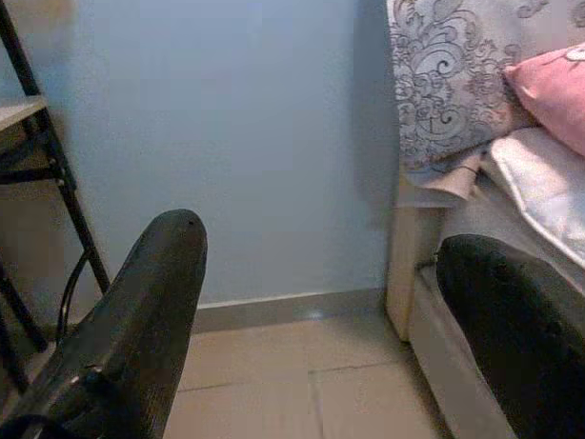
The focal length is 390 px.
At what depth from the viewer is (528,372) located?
0.069 metres

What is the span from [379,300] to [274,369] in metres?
0.342

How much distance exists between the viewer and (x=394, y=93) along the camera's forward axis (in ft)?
2.014

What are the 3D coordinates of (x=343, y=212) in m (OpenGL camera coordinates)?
(0.120, 0.015, -0.921)

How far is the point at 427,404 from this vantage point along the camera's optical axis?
2.848 ft

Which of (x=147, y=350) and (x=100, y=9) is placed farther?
(x=100, y=9)

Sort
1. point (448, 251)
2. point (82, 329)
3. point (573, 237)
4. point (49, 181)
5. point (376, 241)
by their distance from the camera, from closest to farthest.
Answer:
point (82, 329)
point (448, 251)
point (573, 237)
point (49, 181)
point (376, 241)

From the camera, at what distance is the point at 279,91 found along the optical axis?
0.769 metres

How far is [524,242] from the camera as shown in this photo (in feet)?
1.745

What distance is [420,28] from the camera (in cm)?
57.5

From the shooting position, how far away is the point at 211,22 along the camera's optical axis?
688mm

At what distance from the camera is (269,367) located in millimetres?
972

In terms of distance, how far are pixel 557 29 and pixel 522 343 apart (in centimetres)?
69.5

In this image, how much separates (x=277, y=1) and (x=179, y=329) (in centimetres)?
73.2

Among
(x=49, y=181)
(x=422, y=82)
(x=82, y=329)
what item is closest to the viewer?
(x=82, y=329)

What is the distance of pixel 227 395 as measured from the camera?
91.1 centimetres

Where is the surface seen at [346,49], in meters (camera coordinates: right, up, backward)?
(0.103, 0.325, -0.738)

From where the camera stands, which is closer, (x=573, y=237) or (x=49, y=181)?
(x=573, y=237)

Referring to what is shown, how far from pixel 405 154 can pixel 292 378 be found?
60.0 centimetres

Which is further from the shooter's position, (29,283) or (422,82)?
(29,283)

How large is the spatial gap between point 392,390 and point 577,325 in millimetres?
942

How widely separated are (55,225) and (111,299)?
925 millimetres

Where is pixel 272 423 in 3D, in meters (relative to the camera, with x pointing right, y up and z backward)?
(-0.045, -0.444, -0.852)
